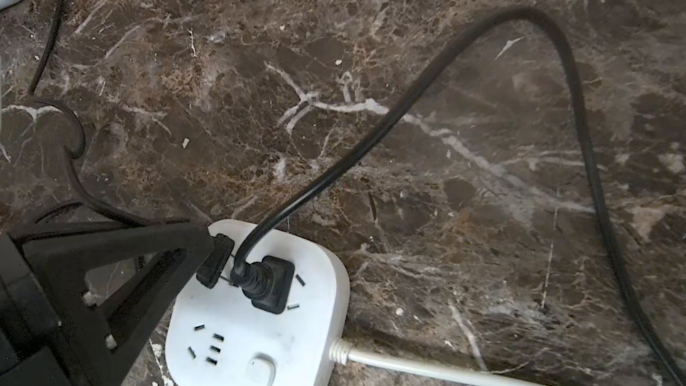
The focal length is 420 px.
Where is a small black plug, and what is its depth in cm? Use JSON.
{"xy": [209, 269], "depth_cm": 22.2}
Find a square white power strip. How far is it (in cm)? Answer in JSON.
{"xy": [255, 361], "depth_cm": 22.6}
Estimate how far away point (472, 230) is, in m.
0.229
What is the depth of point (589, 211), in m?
0.210
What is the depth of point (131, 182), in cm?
32.8
